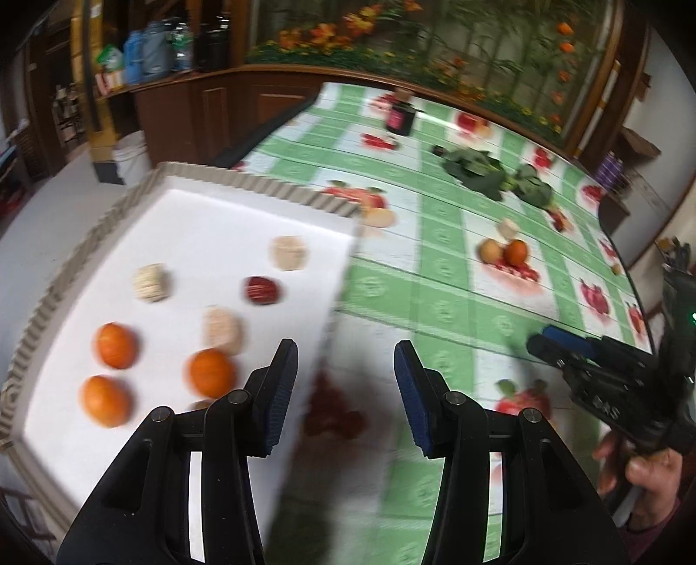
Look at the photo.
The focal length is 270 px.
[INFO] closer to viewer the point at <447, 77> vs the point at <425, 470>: the point at <425, 470>
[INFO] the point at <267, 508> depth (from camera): 11cm
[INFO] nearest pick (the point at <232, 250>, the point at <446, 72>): the point at <232, 250>
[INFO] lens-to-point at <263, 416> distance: 7cm
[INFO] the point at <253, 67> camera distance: 91cm
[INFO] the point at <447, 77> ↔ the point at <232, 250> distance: 132cm
